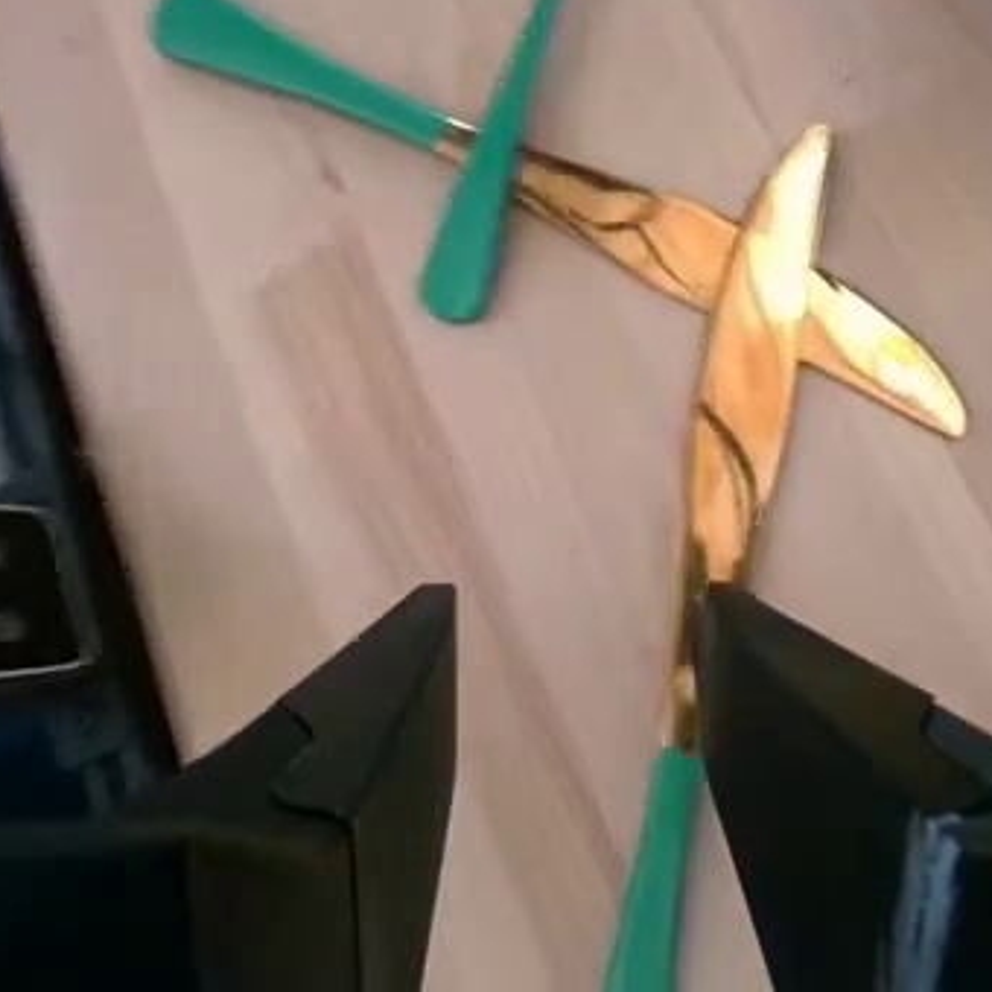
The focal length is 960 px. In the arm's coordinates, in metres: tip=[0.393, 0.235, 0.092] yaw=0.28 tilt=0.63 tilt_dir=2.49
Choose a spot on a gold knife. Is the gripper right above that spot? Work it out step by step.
Gold knife: at (733, 424)
Spot straight below the gripper: (729, 614)
Error right in the image ≈ 0.002 m
Error up in the image ≈ 0.040 m
Image right, in the arm's axes = (cos(yaw), sin(yaw)) = (cos(0.28), sin(0.28)) = (0.961, 0.276)
Image up, in the arm's axes = (-sin(yaw), cos(yaw)) = (-0.276, 0.961)
Move = error right * image right + error up * image up = 0.002 * (0.961, 0.276) + 0.040 * (-0.276, 0.961) = (-0.009, 0.039) m
Goal = tip + move = (0.393, 0.235) + (-0.009, 0.039) = (0.384, 0.274) m
Length of the move = sqrt((-0.009)^2 + 0.039^2) = 0.040 m
Lined up (within 0.02 m)? 0.040 >= 0.02, so no
